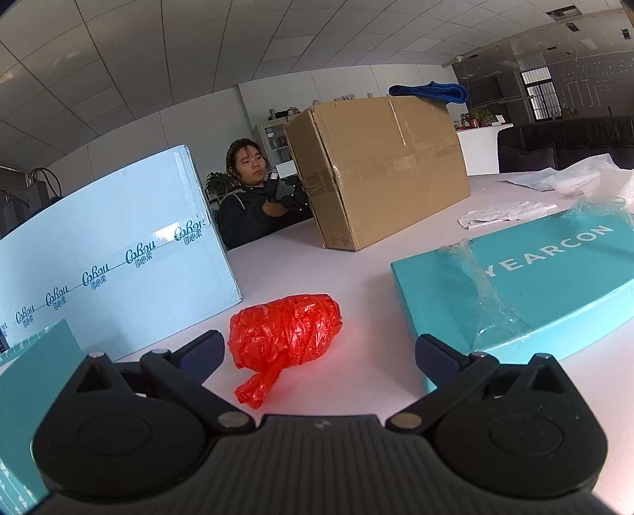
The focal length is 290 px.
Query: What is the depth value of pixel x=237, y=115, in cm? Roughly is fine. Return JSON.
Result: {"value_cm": 373}
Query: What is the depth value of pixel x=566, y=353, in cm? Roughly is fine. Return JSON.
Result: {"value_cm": 14}
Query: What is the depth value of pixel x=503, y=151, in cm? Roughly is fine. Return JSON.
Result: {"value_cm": 181}
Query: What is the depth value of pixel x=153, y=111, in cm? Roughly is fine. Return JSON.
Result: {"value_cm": 324}
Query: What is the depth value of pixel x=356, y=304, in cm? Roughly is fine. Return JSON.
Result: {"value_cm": 34}
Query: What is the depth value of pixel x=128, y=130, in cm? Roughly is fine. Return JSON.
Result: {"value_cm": 318}
